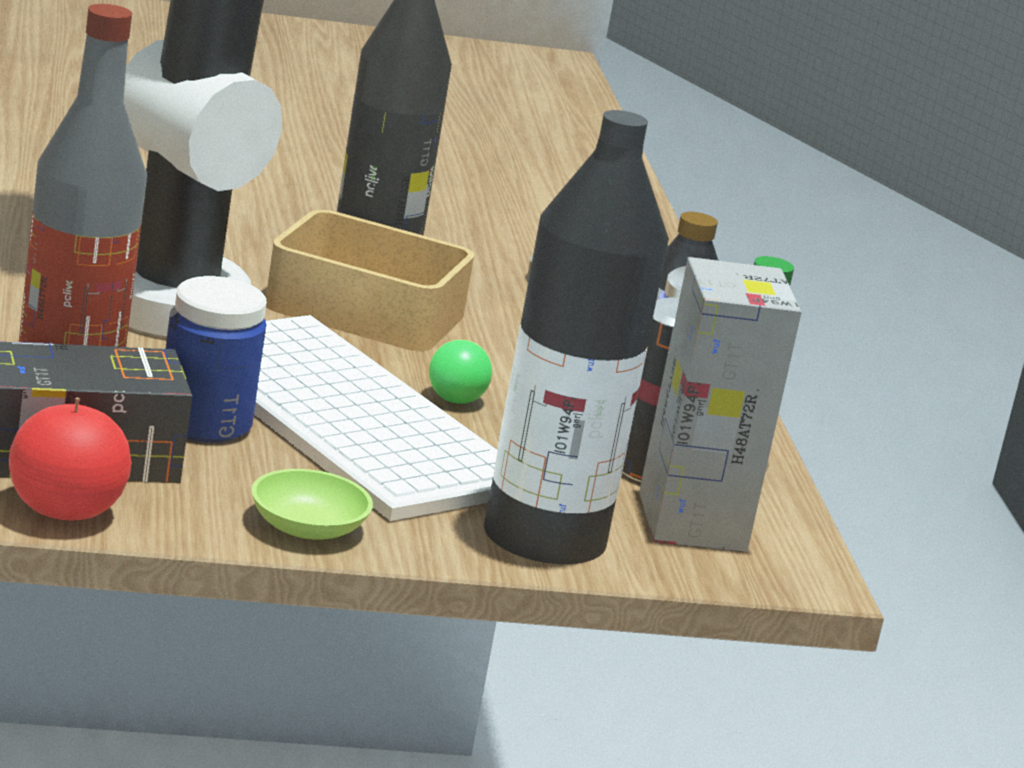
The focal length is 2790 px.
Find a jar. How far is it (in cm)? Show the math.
Location: (219, 353)
Edges: (200, 441), (224, 278)
Span in pixels = sqrt((224 - 200)^2 + (441 - 278)^2) = 165 px
Physical span ≈ 11.9 cm
Distance from the camera = focal length * physical span / span in pixels = 2790 * 11.9 / 165 = 201.2 cm
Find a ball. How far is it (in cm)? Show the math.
Location: (460, 371)
Edges: (429, 372), (492, 372)
Span in pixels = 492 - 429 = 63 px
Physical span ≈ 4.8 cm
Distance from the camera = focal length * physical span / span in pixels = 2790 * 4.8 / 63 = 212.6 cm
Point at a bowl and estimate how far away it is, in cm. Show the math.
Location: (311, 503)
Edges: (253, 498), (369, 511)
Span in pixels = sqrt((369 - 253)^2 + (511 - 498)^2) = 117 px
Physical span ≈ 8.0 cm
Distance from the camera = focal length * physical span / span in pixels = 2790 * 8.0 / 117 = 190.8 cm
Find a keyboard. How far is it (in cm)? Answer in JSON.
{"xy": [368, 424], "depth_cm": 203.9}
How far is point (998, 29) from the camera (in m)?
5.439
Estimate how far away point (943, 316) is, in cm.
509.5
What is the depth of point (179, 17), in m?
2.093
